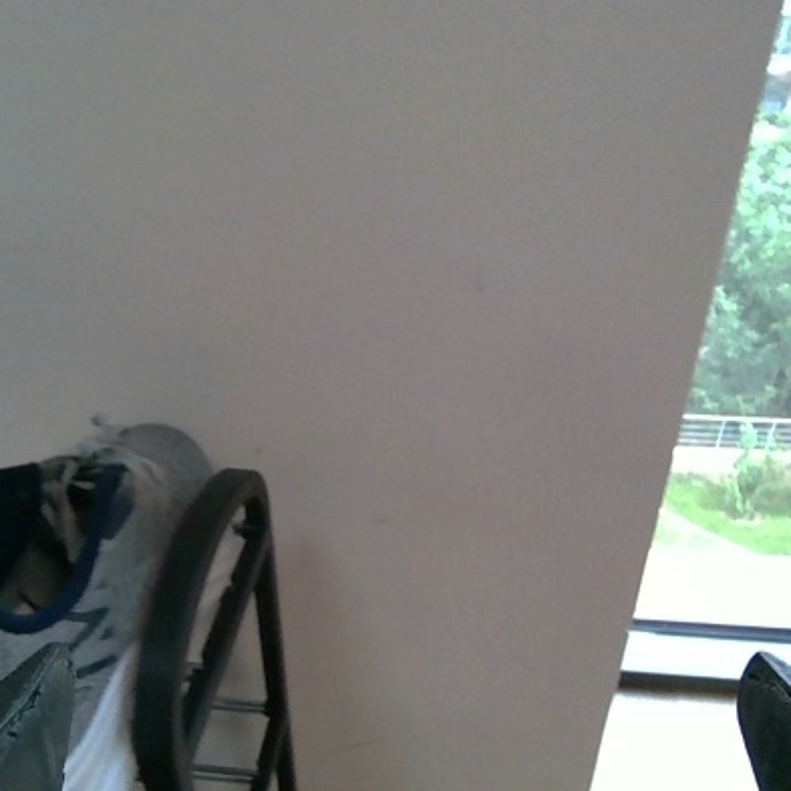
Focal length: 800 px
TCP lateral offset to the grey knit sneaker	13.8 centimetres to the left
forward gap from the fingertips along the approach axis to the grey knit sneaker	23.6 centimetres
